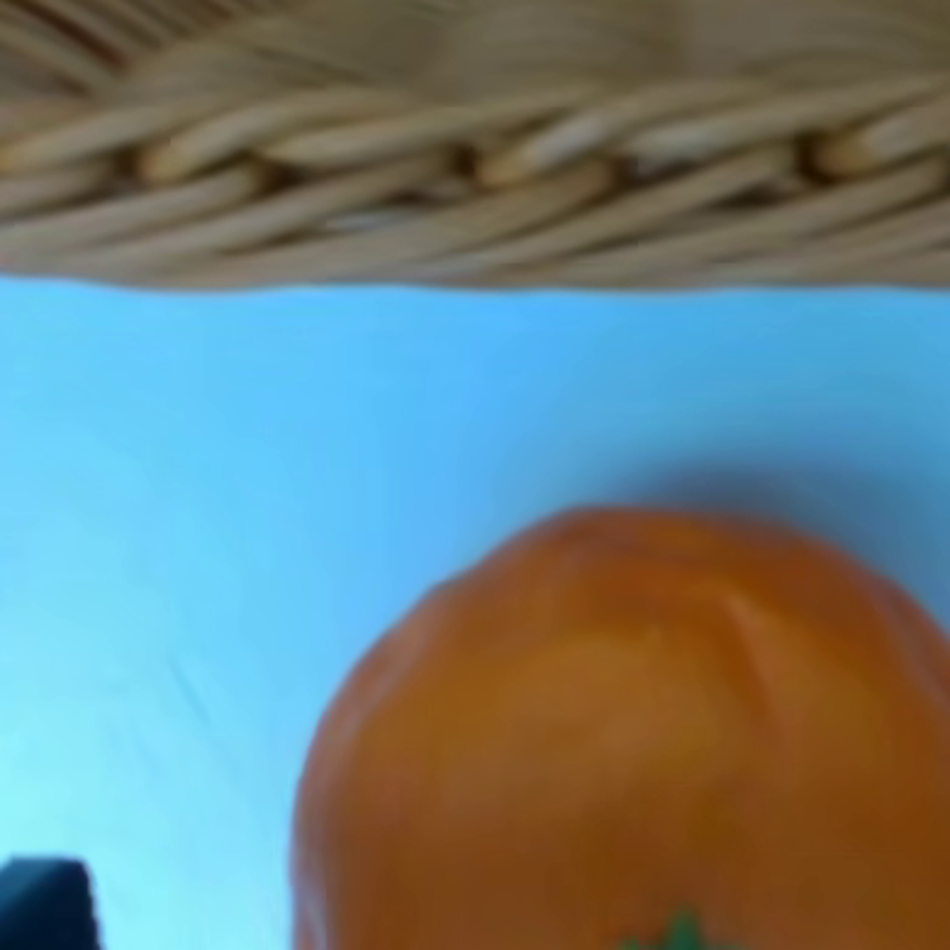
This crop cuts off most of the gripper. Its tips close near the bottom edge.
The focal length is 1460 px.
The hand-frame displacement from the fingertips to the shallow light orange-tan wicker basket at (181, 120) is 37 mm to the left, 62 mm up and 11 mm forward.
